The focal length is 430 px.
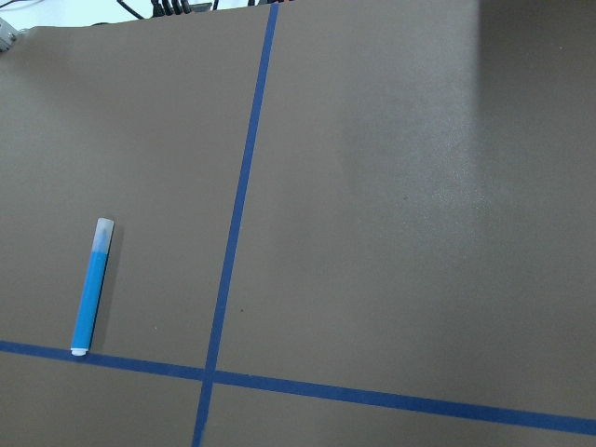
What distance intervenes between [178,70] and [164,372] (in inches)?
12.93

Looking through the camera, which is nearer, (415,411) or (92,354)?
(415,411)

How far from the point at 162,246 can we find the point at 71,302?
110 mm

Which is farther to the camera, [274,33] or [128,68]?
[128,68]

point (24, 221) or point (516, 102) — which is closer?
point (516, 102)

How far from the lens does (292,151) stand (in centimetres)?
42.0

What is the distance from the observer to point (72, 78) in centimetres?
53.5

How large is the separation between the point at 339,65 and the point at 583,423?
36.5 cm

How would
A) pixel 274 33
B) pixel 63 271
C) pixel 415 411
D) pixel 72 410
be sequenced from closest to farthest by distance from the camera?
pixel 415 411 < pixel 72 410 < pixel 63 271 < pixel 274 33

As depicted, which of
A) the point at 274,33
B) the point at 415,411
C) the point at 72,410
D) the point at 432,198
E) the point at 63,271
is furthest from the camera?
the point at 274,33

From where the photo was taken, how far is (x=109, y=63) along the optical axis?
20.70 inches

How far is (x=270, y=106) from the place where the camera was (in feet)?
1.456

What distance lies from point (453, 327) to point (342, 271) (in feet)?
0.324

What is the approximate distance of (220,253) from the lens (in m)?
0.405

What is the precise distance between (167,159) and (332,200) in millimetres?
188

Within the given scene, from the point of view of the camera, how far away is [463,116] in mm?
386

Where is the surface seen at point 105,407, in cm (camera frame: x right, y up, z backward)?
(-17.3, -16.7, -38.6)

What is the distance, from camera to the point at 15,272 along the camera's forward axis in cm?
46.1

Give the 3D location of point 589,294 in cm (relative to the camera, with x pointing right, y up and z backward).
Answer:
(21.5, -5.4, -31.6)

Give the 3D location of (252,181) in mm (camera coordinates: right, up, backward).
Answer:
(-44, 40, -421)

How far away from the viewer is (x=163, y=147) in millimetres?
463

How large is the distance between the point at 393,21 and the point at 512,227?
0.240m

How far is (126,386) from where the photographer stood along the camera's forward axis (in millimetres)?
387
